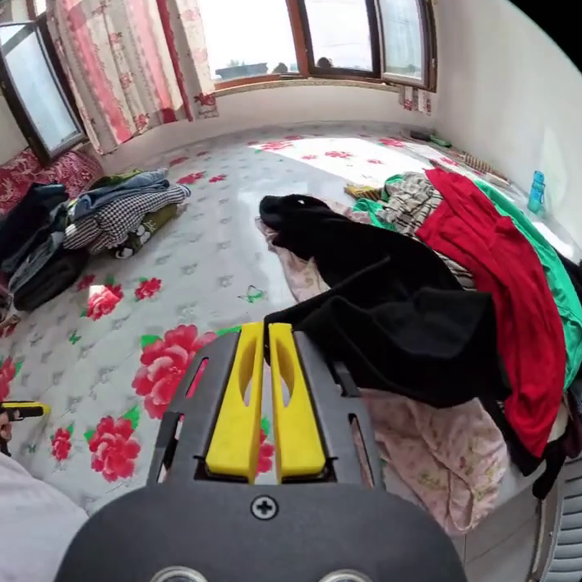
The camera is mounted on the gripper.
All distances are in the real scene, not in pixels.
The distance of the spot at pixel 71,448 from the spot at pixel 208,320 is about 42.0 cm.
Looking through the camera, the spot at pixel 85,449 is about 25.5 cm away.
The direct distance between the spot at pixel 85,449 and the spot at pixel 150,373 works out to 22.2 cm.
